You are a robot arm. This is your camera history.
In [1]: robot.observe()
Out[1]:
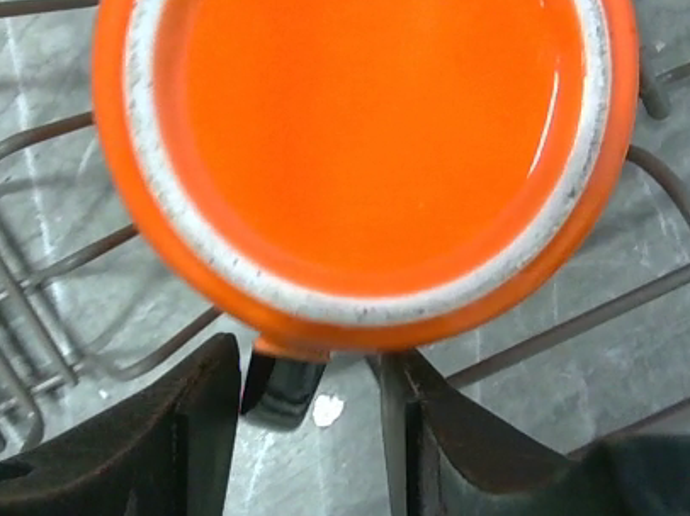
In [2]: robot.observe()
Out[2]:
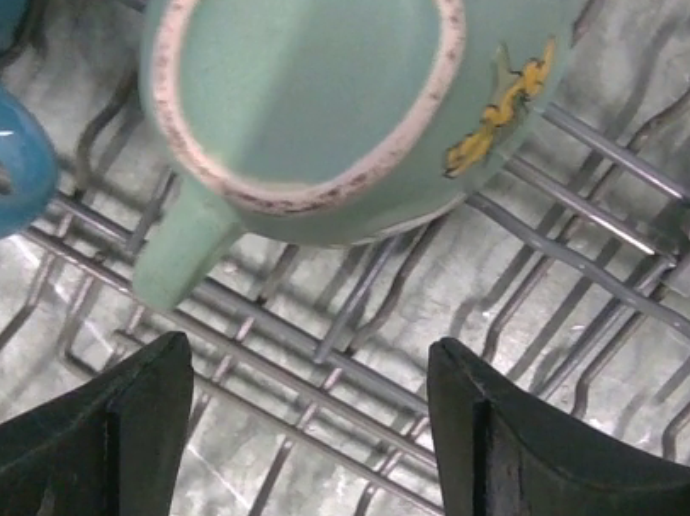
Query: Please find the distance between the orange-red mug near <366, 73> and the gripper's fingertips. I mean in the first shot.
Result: 6.6 centimetres.
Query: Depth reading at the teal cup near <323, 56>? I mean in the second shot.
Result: 9.6 centimetres.
